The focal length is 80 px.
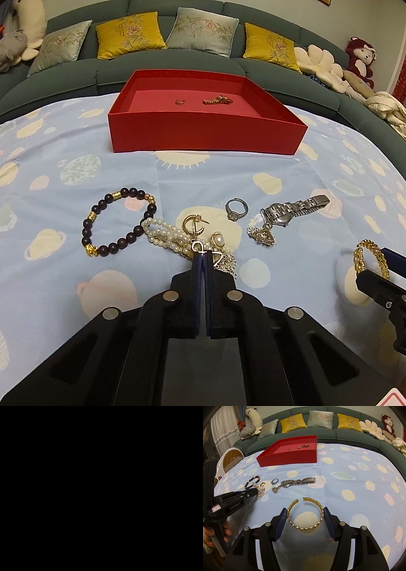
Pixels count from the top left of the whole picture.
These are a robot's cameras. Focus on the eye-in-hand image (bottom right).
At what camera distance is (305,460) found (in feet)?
0.813

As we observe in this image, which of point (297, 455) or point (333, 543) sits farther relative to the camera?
point (297, 455)

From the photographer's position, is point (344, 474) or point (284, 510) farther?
point (344, 474)

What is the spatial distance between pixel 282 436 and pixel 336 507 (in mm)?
1116

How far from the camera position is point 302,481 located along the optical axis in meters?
0.198

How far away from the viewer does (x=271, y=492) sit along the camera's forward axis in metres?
0.191

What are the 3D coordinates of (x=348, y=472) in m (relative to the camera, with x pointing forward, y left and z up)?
(0.202, -0.129, 0.046)

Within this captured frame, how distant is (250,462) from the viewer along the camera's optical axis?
14.91 inches

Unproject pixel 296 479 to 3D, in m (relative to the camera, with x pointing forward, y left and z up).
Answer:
(0.210, 0.022, 0.024)

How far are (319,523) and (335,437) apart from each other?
954mm

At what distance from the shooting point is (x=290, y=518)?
14.1cm

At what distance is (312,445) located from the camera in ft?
1.230

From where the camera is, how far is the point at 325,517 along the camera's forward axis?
104mm

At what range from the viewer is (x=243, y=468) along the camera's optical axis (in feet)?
1.133

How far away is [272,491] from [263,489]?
0.035 meters

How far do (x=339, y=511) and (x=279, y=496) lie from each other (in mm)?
138

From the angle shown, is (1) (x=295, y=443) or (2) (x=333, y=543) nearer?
(2) (x=333, y=543)
